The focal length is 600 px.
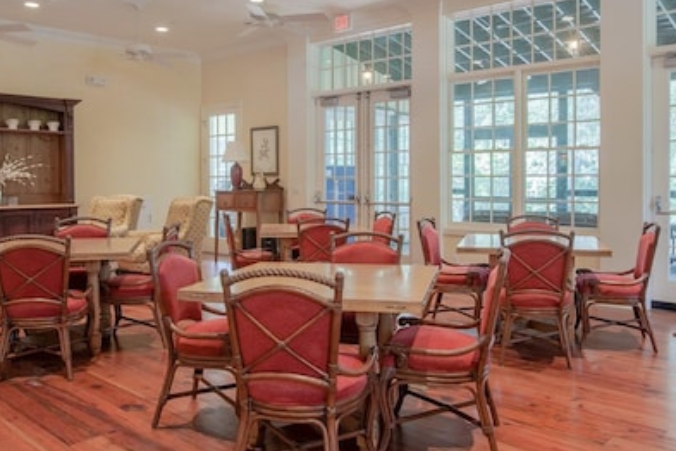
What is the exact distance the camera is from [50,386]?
3.85m

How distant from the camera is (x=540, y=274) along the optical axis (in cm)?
408

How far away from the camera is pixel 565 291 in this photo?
405 centimetres

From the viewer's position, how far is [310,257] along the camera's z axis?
197 inches

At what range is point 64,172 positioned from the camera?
845cm

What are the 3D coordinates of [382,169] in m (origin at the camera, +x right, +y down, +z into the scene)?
(0.59, -0.75, 7.91)

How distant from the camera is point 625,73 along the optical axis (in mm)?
5684

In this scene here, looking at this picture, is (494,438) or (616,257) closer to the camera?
(494,438)

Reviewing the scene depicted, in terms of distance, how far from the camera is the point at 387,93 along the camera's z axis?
7703 millimetres

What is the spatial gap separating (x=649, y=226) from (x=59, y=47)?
26.3 feet

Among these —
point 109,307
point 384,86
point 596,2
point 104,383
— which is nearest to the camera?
point 104,383

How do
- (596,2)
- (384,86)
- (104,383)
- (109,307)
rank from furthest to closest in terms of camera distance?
1. (384,86)
2. (596,2)
3. (109,307)
4. (104,383)

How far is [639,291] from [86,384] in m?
3.86

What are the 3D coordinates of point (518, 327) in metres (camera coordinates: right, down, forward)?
(1.49, 0.84, 4.99)

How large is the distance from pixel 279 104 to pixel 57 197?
347 centimetres

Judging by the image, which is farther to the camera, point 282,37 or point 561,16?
point 282,37

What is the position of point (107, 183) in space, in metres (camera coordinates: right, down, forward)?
(-3.57, -0.66, 9.27)

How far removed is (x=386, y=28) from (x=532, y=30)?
6.45 feet

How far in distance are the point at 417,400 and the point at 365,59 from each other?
18.2 ft

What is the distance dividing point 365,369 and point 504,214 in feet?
15.4

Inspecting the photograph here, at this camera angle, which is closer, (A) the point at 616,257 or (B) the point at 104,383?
(B) the point at 104,383

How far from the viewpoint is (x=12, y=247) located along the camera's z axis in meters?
3.77

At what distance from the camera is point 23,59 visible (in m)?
8.23
